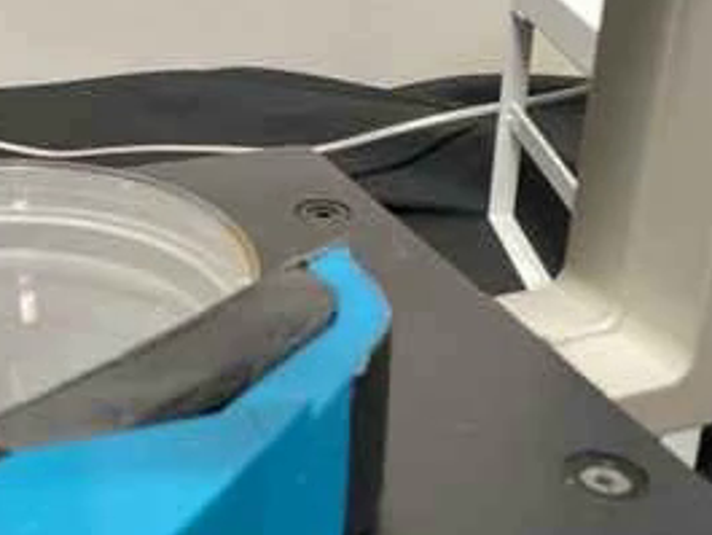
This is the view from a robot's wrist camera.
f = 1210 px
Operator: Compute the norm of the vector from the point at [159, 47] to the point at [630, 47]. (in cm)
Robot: About 71.2 cm
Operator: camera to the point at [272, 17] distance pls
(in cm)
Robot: About 90.8 cm
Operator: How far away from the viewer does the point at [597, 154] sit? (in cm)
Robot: About 24.8 cm
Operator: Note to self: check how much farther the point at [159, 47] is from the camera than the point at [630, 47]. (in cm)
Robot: About 67.1 cm
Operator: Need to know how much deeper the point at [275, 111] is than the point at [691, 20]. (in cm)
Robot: About 63.7 cm
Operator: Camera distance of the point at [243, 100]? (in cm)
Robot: About 86.9 cm
